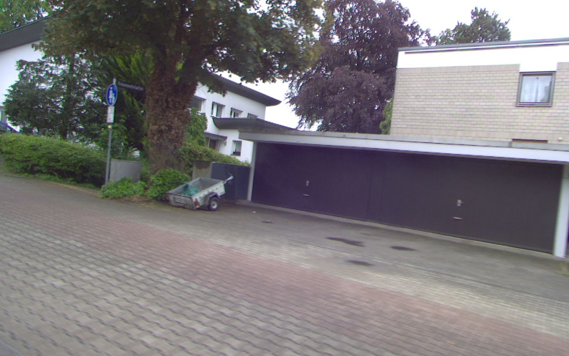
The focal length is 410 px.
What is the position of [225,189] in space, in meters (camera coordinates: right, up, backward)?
(-1.72, -0.32, -12.28)

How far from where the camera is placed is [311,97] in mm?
34086

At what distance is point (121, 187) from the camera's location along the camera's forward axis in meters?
12.0

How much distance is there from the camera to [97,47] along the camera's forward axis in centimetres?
1327

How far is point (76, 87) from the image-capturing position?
17.1 metres

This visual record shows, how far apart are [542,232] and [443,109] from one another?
8191 mm

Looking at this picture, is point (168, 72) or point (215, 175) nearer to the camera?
point (168, 72)

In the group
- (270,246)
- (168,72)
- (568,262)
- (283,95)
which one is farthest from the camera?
(283,95)

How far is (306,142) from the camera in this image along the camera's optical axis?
13.2m

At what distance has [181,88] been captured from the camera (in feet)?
42.9

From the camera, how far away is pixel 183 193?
1165cm

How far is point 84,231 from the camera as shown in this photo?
6962mm

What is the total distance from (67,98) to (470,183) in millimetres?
14874

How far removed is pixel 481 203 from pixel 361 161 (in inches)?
152

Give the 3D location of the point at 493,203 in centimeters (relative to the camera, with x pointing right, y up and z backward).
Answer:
(562, -66, -1041)

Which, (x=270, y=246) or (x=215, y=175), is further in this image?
(x=215, y=175)

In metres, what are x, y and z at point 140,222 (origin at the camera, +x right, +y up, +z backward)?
(-2.77, -0.85, -8.26)

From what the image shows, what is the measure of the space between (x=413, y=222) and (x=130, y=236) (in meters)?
7.92

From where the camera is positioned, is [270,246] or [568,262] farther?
[568,262]

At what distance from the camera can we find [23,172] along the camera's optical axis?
15.4 meters

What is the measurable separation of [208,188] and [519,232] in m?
8.50

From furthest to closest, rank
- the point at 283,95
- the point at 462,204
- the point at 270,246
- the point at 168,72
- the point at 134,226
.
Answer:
the point at 283,95
the point at 168,72
the point at 462,204
the point at 134,226
the point at 270,246

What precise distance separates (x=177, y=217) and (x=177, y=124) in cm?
421
